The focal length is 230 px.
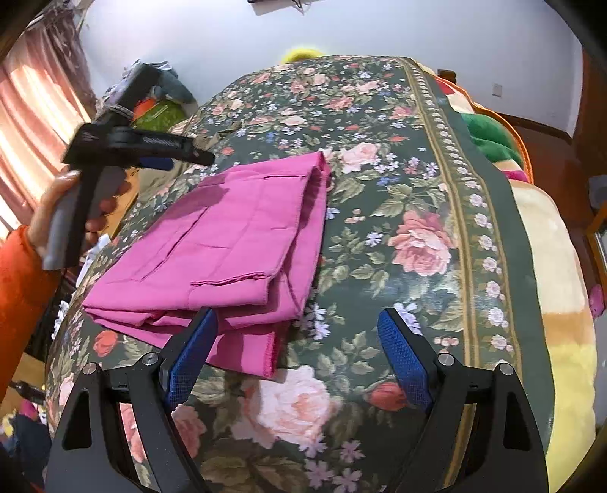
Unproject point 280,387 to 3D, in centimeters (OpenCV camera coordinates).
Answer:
(-0.9, 7.6, 11.6)

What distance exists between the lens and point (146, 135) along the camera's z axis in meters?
0.157

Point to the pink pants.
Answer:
(236, 242)

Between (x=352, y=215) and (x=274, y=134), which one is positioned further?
(x=274, y=134)

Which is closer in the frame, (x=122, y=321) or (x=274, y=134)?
(x=122, y=321)

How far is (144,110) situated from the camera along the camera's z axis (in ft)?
3.697

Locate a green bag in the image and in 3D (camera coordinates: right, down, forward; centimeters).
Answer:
(159, 112), at (-98.1, -98.8, 123.7)

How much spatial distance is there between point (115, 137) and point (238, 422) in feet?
0.741

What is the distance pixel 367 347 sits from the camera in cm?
12.6

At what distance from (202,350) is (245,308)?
3.9cm

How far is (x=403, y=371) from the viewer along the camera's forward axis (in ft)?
0.253

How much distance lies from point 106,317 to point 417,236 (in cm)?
24.5

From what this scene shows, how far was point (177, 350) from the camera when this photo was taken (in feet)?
0.245

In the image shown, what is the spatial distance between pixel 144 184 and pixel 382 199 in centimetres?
57.1

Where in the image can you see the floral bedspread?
(409, 181)

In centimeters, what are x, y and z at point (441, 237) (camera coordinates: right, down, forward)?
(10.4, -1.0, 14.7)

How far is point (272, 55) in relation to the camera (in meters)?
1.067

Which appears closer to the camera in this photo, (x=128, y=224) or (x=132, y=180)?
(x=128, y=224)

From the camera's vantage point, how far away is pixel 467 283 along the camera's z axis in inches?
4.83

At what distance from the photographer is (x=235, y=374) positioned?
0.120m
